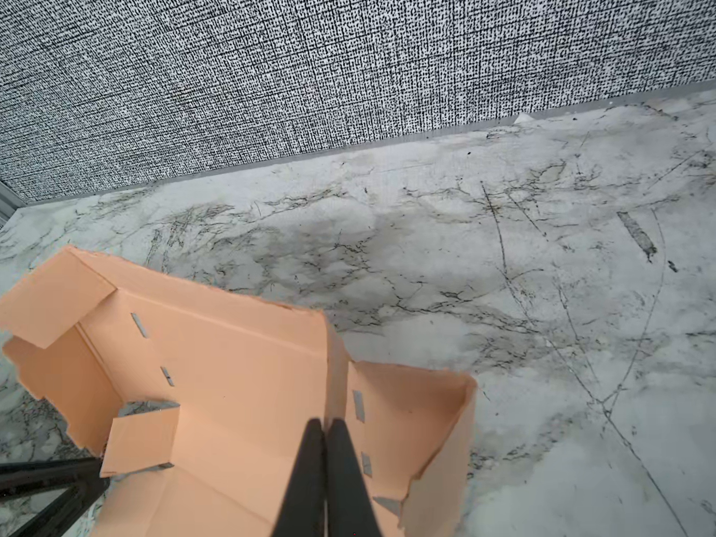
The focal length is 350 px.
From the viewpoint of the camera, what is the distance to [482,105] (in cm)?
39.0

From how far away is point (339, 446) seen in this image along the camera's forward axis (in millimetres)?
84

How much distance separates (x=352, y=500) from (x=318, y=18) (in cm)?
39.1

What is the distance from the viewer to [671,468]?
0.212 metres

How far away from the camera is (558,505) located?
212 millimetres

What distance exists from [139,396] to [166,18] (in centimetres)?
35.4

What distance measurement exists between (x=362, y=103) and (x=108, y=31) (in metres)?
0.298

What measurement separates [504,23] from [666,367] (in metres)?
0.291

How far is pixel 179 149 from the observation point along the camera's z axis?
47.1 centimetres

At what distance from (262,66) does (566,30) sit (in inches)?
12.14

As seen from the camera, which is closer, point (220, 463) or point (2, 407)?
point (220, 463)

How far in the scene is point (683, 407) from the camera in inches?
8.86

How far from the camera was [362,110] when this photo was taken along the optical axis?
407 mm

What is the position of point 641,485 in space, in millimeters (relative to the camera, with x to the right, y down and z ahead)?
(153, 109, 210)

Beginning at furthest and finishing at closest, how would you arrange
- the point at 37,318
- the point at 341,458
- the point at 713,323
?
the point at 713,323 > the point at 37,318 > the point at 341,458

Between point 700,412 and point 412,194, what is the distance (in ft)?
0.824

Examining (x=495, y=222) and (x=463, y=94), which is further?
(x=463, y=94)

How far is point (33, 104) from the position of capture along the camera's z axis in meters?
0.429

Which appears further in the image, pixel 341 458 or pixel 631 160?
pixel 631 160

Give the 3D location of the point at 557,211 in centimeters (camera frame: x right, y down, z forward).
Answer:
(17.3, -4.8, 31.8)

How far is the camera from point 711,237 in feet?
0.906

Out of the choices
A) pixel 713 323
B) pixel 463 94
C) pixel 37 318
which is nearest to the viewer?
pixel 37 318

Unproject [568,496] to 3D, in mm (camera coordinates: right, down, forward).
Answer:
(117, 118, 214)
